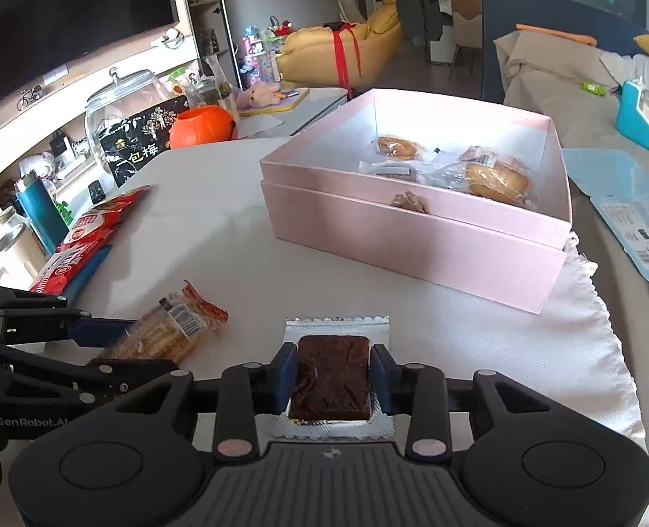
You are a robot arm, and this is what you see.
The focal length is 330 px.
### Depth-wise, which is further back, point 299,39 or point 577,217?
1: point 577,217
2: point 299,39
2

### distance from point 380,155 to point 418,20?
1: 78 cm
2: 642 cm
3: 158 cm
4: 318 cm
3

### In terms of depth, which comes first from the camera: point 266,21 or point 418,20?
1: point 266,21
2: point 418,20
2

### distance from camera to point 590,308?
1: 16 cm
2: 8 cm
1

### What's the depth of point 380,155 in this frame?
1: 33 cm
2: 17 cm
1

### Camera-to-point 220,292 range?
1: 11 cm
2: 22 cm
2

